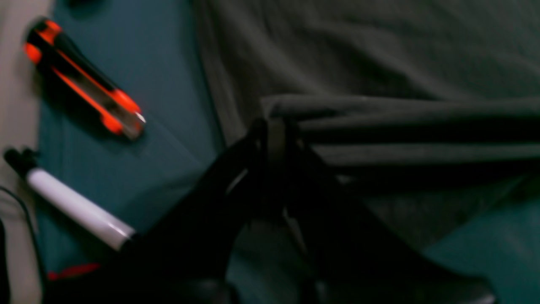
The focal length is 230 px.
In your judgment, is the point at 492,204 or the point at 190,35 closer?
the point at 492,204

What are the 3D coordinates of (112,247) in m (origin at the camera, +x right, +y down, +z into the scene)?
(-0.124, 0.071, 0.174)

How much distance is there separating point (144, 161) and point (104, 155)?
0.039m

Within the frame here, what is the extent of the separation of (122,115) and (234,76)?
10.4cm

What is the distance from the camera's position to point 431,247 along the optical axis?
154 millimetres

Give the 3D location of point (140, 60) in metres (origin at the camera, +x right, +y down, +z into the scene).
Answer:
(-0.127, -0.089, 0.217)

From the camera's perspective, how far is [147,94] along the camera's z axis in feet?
0.686

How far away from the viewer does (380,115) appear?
164 millimetres

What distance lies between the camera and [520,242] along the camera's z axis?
0.155 m

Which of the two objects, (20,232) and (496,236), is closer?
(496,236)

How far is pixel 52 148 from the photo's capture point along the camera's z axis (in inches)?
8.23

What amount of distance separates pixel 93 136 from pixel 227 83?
13.1cm

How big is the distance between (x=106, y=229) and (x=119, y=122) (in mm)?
88

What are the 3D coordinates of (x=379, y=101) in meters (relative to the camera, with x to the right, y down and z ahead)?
(0.078, -0.039, 0.170)

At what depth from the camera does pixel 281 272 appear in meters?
0.168

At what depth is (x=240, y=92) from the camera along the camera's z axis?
0.652 ft

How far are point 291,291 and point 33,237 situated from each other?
0.225m

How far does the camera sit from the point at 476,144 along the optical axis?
16.0cm

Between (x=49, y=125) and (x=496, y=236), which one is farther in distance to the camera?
(x=49, y=125)

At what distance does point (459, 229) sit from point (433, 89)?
104 mm

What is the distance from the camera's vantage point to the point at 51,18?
0.238m
